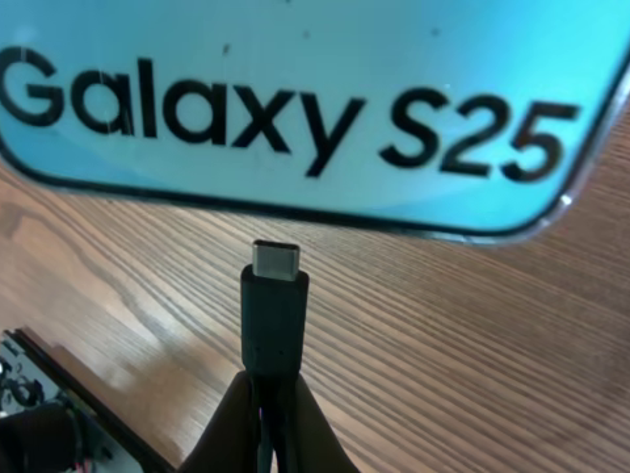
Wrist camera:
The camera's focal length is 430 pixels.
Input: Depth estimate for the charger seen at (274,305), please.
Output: 83 mm, roughly.
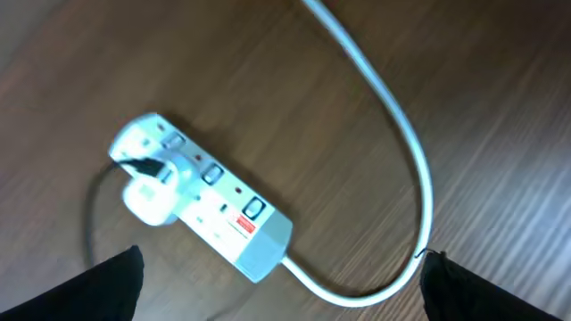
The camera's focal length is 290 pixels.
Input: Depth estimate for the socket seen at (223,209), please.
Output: 277 mm, roughly.
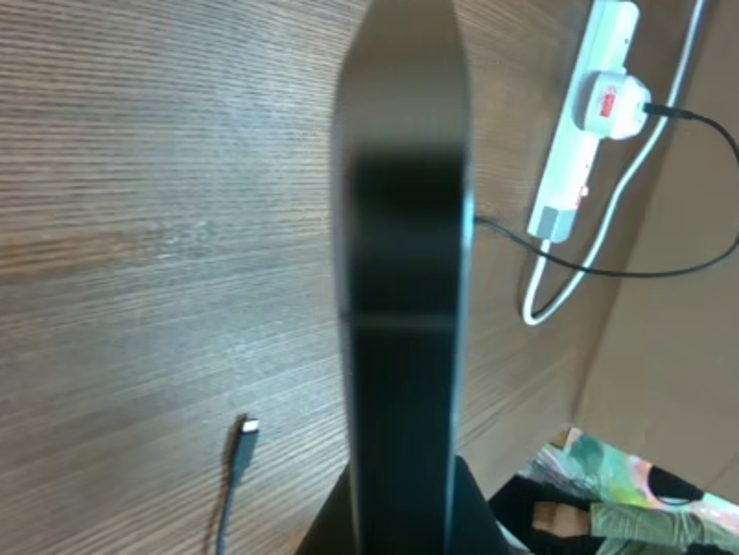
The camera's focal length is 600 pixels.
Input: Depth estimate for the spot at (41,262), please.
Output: 212 mm, roughly.
